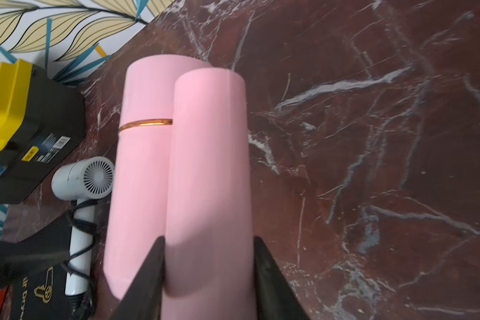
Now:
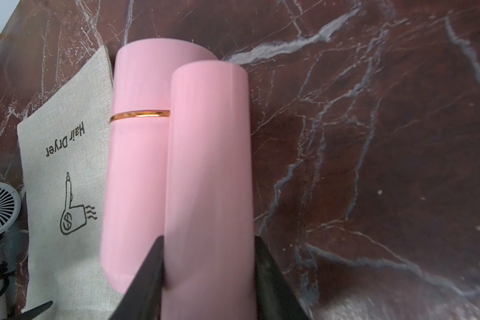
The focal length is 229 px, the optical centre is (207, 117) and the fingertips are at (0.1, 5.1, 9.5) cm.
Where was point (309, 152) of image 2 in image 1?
[374, 147]
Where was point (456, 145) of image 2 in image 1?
[471, 146]
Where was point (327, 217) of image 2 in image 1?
[386, 188]
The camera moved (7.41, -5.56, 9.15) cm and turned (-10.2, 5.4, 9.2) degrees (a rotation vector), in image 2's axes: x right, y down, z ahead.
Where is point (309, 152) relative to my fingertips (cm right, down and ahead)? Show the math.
Same point in image 1: (374, 147)
Lens distortion: small
Corrected for the turn = (374, 147) rotated by (10.2, -5.4, -9.2) degrees = (343, 82)
Shift in y = 82 − 152 = -70 px
Pixels from centre = 82 − 117 = -35 px
Depth = (focal length × move down − pixels from centre × move ahead) ÷ shift = (229 × (-5.56) − (-35) × 9.15) ÷ (-70) = (-1273.24 − (-320.25)) ÷ (-70) = -952.99 ÷ (-70) = 13.6 cm
Right of the camera ≈ 6.1 cm
Down from the camera ≈ 1.9 cm
From the fingertips = (right, down, depth) − fingertips = (6.1, 1.9, 13.6) − (0.1, 5.1, 9.5) = (6.0, -3.2, 4.1) cm
Would closing now pinch that exact spot? no
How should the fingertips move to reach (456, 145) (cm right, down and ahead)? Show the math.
Same point in image 1: (471, 146)
Lens distortion: small
Corrected for the turn = (471, 146) rotated by (10.2, -5.4, -9.2) degrees = (426, 67)
Shift in y = 67 − 145 = -78 px
Pixels from centre = 67 − 117 = -50 px
Depth = (focal length × move down − pixels from centre × move ahead) ÷ shift = (229 × (-5.56) − (-50) × 9.15) ÷ (-78) = (-1273.24 − (-457.5)) ÷ (-78) = -815.74 ÷ (-78) = 10.5 cm
Right of the camera = (x − centre x) × depth ÷ focal length = (456 − 207) × 10.5 ÷ 229 = 11.4 cm
Down from the camera = (y − centre y) × depth ÷ focal length = (145 − 117) × 10.5 ÷ 229 = 1.3 cm
From the fingertips = (right, down, depth) − fingertips = (11.4, 1.3, 10.5) − (0.1, 5.1, 9.5) = (11.3, -3.8, 1.0) cm
Would closing now pinch that exact spot? no
